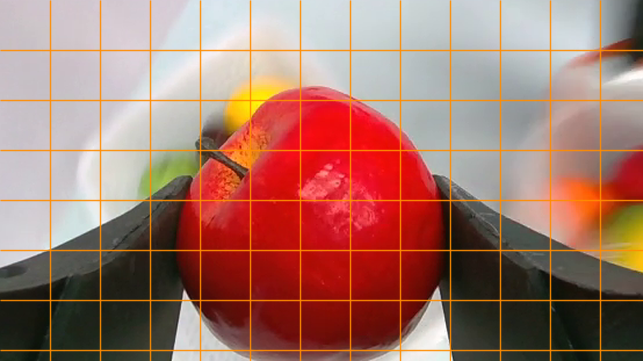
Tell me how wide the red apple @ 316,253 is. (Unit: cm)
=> 7.2cm.
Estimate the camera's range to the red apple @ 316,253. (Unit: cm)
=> 10.0cm.
